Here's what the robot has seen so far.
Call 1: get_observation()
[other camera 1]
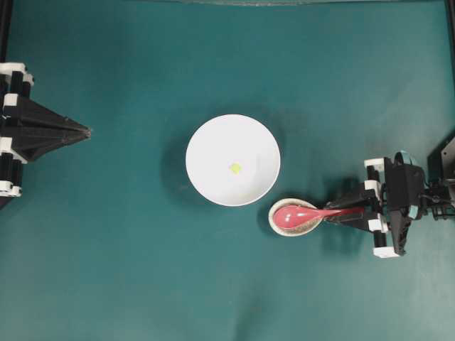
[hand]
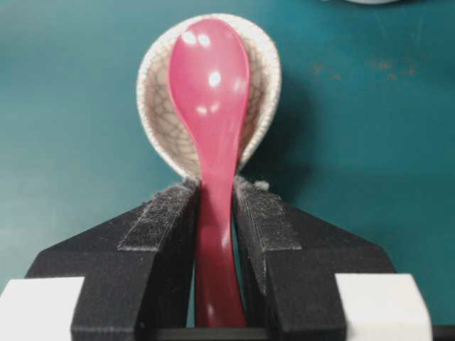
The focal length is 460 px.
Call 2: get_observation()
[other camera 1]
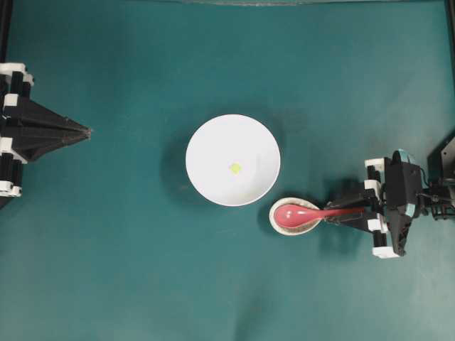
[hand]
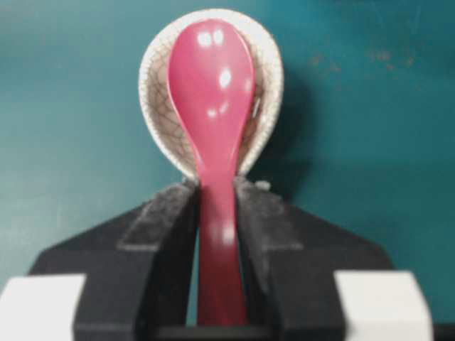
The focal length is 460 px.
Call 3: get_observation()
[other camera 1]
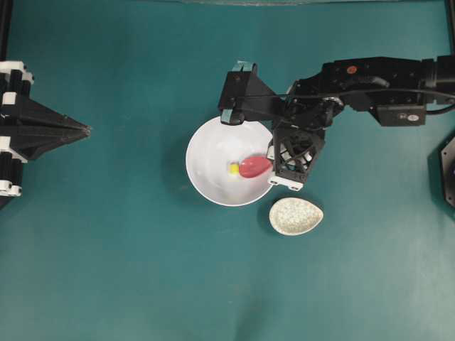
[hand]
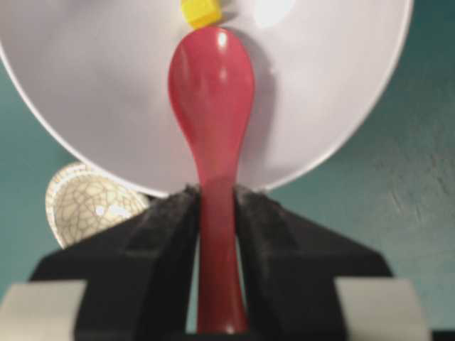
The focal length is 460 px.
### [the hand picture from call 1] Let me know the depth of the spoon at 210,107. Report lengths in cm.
About 17.7cm

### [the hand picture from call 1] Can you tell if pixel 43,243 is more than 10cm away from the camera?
Yes

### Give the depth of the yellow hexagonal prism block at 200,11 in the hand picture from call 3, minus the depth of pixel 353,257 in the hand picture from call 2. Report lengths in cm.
11.4cm

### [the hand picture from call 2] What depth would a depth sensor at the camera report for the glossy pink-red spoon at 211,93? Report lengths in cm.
About 18.2cm

